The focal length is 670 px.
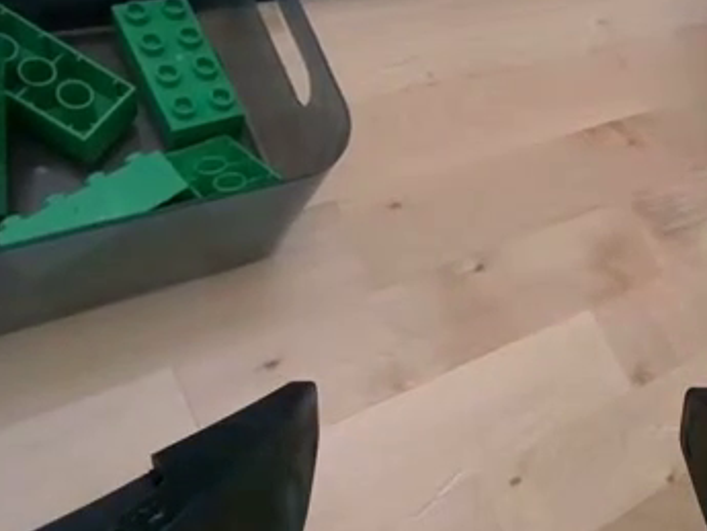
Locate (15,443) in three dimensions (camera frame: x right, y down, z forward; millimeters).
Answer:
(-120, 65, 251)

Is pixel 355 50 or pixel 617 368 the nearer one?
pixel 617 368

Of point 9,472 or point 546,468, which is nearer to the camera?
point 9,472

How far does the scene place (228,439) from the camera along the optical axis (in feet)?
0.281

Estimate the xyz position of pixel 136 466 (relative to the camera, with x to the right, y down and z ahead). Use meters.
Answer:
(-0.080, 0.076, 0.256)

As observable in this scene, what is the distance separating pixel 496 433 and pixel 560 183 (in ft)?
0.478

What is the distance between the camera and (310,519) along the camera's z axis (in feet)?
0.856

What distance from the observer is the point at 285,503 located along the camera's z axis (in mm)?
92

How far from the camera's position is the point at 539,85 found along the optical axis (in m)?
0.380

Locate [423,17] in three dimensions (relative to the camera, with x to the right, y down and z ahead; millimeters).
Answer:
(40, -138, 377)

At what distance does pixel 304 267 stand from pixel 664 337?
19.3 cm

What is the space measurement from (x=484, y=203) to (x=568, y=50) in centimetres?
13.0

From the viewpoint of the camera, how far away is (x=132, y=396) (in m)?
0.266

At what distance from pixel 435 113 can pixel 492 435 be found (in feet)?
0.556

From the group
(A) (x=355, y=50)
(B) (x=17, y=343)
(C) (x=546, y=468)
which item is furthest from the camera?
(A) (x=355, y=50)

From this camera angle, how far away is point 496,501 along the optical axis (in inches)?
11.02

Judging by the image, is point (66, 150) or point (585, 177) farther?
point (585, 177)

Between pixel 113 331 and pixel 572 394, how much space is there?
0.205m

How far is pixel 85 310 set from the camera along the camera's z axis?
27.4cm

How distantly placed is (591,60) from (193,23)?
0.764 feet

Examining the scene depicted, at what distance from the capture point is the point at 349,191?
32.4cm

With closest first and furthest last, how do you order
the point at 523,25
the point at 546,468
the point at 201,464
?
the point at 201,464 < the point at 546,468 < the point at 523,25

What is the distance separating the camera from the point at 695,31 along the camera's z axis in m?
0.436
